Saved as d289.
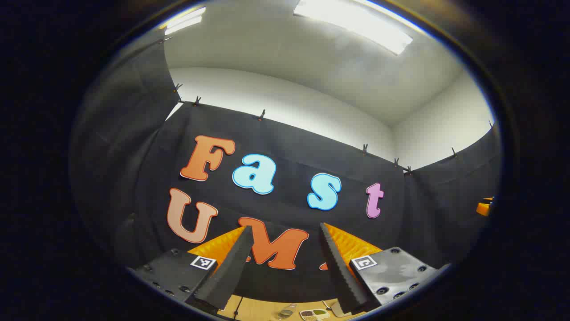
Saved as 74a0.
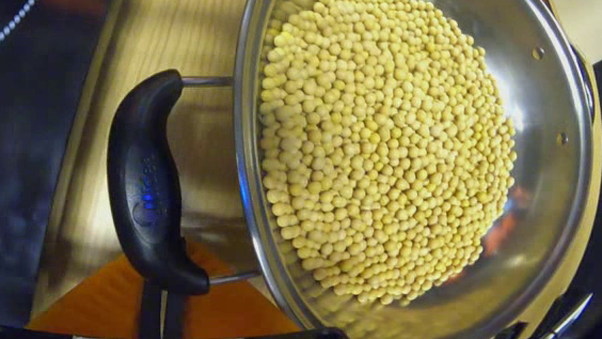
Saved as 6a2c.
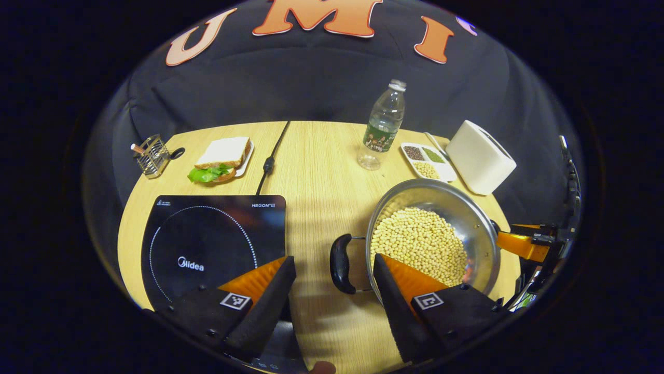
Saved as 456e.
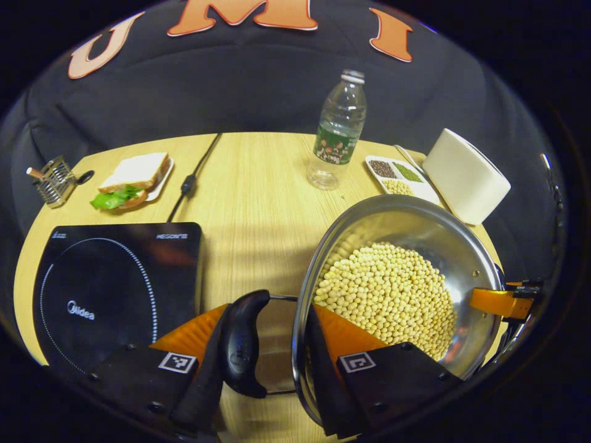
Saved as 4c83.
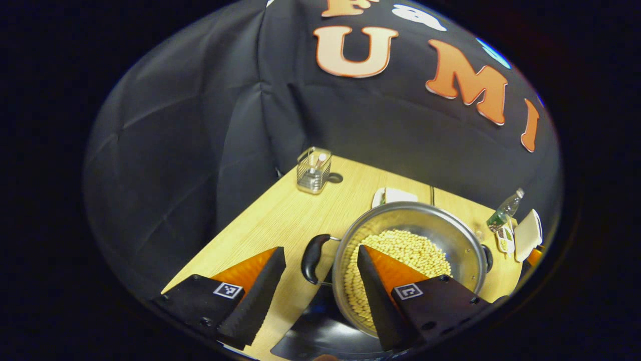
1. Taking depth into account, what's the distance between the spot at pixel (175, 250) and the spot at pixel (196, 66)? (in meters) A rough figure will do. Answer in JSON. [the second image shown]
{"answer_m": 0.12}
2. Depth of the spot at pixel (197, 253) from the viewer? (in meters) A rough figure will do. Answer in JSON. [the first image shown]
{"answer_m": 0.06}
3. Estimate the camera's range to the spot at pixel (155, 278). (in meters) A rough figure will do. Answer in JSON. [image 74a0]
{"answer_m": 0.09}
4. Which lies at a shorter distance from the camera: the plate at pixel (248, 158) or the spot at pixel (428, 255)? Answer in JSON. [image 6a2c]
{"answer": "spot at pixel (428, 255)"}
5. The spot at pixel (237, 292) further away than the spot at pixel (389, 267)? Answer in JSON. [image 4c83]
{"answer": false}
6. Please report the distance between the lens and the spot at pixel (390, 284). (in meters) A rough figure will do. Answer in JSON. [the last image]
{"answer_m": 0.07}
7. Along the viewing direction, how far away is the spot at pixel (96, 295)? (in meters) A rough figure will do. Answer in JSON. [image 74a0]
{"answer_m": 0.09}
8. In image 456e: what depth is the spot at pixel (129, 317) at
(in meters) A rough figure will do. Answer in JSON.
{"answer_m": 0.11}
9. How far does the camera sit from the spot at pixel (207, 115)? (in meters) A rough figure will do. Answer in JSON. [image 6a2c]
{"answer_m": 0.43}
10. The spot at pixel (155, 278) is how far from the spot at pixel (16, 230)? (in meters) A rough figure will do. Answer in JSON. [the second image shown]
{"answer_m": 0.07}
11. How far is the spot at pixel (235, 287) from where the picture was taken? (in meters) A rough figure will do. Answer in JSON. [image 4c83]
{"answer_m": 0.06}
